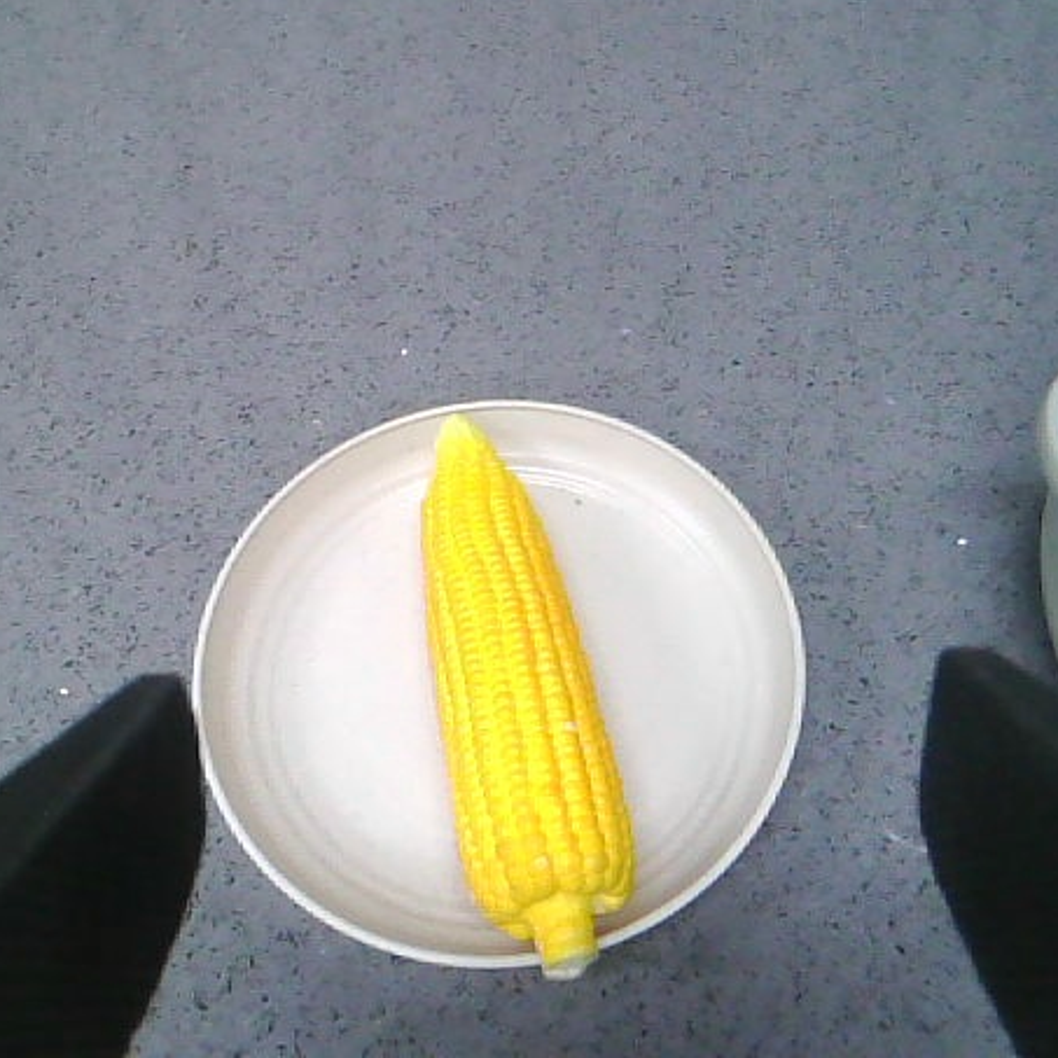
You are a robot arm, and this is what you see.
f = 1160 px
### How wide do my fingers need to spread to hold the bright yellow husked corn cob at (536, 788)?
46 mm

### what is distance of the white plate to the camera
377 mm

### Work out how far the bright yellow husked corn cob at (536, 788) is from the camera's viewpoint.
324 mm

